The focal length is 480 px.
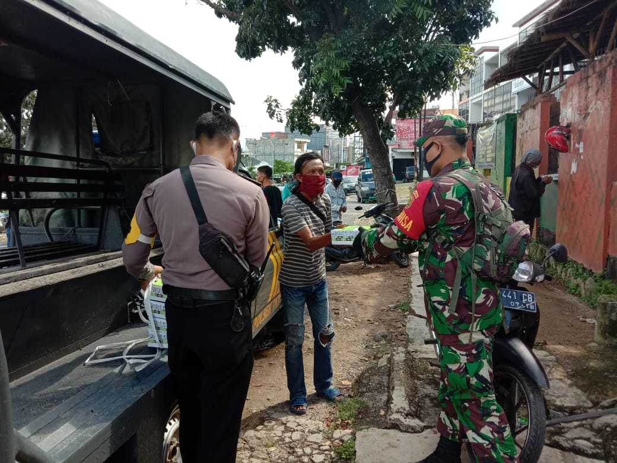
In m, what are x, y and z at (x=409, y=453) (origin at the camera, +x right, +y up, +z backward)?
(0.58, -1.28, -2.78)

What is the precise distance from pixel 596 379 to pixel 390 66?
15.8ft

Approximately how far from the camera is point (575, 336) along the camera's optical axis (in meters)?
4.85

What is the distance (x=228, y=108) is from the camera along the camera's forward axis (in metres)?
4.27

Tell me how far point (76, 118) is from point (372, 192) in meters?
21.5

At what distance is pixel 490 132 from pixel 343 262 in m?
6.33

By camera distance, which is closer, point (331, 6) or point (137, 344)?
point (137, 344)

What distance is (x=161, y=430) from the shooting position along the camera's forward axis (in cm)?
221

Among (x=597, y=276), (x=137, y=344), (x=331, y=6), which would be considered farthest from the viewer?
(x=331, y=6)

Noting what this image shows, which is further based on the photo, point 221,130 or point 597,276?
point 597,276

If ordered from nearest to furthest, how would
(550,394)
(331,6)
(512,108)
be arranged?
1. (550,394)
2. (331,6)
3. (512,108)

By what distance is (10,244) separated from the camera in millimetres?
4059

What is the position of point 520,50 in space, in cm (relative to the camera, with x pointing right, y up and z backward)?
(398, 341, -904)

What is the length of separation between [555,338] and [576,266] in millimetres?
2074

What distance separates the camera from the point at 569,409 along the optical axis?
125 inches

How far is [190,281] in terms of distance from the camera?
2.08 meters

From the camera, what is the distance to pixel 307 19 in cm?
722

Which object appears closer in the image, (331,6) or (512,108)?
(331,6)

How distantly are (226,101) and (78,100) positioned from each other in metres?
1.55

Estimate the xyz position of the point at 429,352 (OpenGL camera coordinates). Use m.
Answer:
(1.06, -1.07, -4.24)

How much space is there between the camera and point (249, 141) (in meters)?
73.0

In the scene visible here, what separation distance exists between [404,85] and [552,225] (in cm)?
333

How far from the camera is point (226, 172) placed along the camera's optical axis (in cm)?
214
